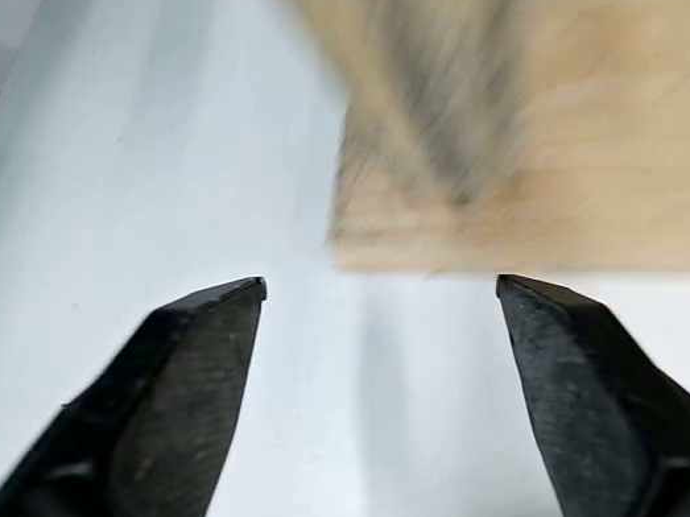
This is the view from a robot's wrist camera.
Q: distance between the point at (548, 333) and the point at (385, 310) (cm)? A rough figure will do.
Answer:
9
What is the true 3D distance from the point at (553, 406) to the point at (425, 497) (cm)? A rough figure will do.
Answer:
8
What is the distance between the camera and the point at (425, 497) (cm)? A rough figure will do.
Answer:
13
